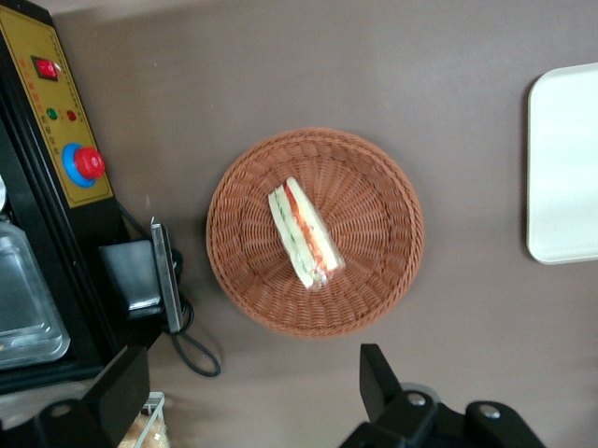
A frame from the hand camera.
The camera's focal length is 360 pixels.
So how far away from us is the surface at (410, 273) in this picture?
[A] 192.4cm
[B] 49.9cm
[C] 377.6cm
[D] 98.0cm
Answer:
B
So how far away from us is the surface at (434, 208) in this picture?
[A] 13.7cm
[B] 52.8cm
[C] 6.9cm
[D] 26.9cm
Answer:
B
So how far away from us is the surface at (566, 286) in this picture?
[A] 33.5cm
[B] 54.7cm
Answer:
B
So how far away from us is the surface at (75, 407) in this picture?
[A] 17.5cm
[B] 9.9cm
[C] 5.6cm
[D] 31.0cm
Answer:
B
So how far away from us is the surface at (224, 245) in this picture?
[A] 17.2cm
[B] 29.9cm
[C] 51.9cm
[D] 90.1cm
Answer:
C
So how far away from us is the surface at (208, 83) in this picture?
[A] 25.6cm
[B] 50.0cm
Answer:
B
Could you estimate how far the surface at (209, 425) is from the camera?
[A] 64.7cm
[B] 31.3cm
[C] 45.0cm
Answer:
A
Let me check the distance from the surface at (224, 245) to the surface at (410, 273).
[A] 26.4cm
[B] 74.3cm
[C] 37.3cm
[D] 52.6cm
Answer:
A
